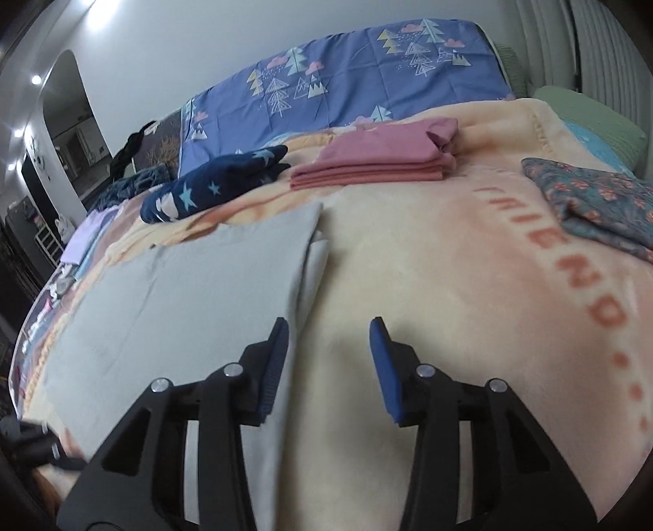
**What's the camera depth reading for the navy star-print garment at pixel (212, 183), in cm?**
38.6

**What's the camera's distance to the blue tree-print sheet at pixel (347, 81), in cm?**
80.0

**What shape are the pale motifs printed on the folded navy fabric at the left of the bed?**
Stars

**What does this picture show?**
A two-fingered gripper faces a bed covered with a cream and peach blanket, where folded fabrics in pink, navy and floral prints lie near a large light grey cloth.

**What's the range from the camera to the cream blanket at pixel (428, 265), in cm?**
14.0

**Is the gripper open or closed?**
Open

